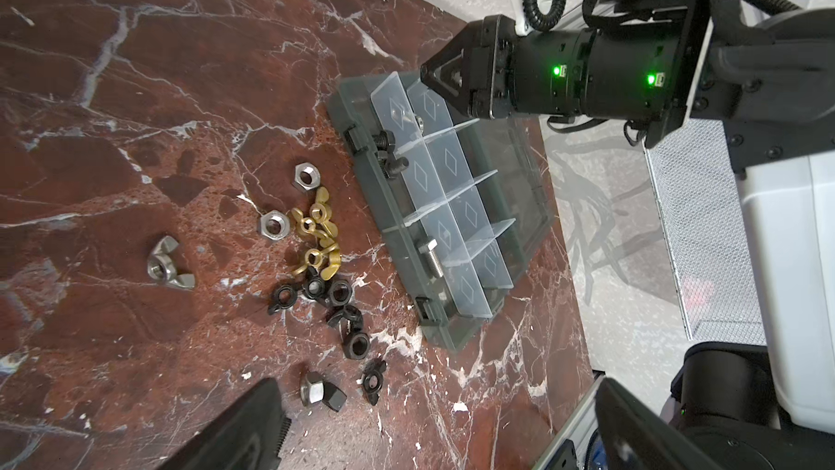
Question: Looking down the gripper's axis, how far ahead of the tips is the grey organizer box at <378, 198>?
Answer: approx. 24.8 centimeters

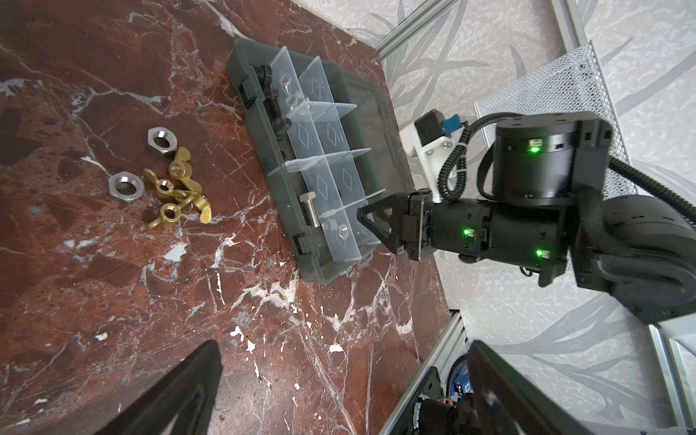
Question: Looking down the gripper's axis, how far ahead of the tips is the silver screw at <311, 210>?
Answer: approx. 26.2 centimeters

